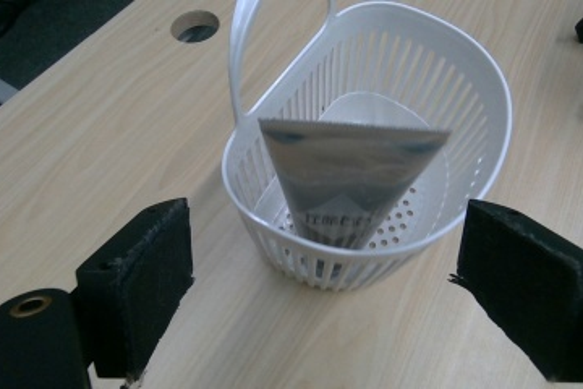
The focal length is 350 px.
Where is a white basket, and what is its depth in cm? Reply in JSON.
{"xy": [389, 65], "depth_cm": 24.0}
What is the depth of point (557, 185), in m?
0.265
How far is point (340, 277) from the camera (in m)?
0.190
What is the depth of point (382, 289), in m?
0.233
